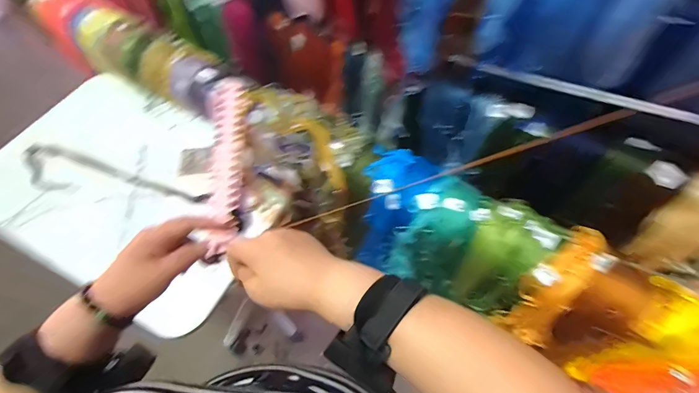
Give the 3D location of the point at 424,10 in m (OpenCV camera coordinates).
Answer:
(0.098, -0.242, 0.456)

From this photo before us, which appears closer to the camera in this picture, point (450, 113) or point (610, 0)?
point (610, 0)

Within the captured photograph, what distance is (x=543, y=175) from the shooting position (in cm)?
53.7

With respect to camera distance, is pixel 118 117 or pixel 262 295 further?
pixel 118 117

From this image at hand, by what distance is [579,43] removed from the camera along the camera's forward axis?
1.263 feet

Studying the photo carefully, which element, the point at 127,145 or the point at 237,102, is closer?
the point at 237,102

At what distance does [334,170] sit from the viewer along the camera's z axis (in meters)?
0.546

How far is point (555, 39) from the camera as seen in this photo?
0.395 meters

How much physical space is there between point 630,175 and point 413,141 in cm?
32.0

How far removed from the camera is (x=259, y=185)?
634 millimetres

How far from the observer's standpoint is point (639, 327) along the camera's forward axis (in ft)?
1.292

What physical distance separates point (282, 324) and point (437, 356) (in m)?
1.307

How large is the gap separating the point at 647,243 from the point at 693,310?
0.133m

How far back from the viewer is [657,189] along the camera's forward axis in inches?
18.75

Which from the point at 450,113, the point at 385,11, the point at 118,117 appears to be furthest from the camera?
the point at 118,117

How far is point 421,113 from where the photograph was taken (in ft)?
1.948

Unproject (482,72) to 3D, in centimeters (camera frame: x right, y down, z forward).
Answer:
(18.2, -17.0, 47.9)

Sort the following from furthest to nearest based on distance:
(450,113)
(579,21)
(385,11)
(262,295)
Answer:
(450,113) → (385,11) → (579,21) → (262,295)

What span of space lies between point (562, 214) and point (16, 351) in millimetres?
679

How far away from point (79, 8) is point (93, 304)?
2.677 feet

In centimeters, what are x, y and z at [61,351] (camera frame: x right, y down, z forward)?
(-27.2, 14.6, 33.0)

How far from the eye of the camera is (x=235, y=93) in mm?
630

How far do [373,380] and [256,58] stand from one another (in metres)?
0.741
